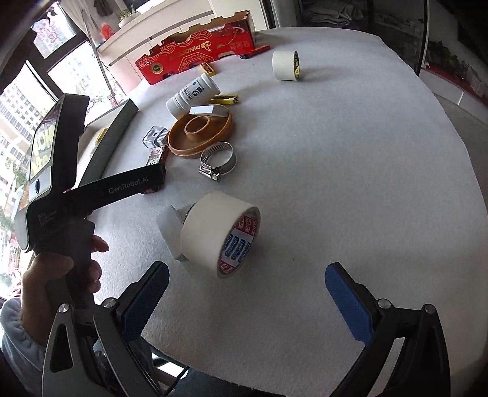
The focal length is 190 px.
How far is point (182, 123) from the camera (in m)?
0.22
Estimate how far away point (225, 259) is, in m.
0.14
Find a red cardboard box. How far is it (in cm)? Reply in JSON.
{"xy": [206, 50], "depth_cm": 30.5}
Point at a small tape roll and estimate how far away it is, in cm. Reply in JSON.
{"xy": [219, 232], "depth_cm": 10.0}
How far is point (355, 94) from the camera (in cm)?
18.9
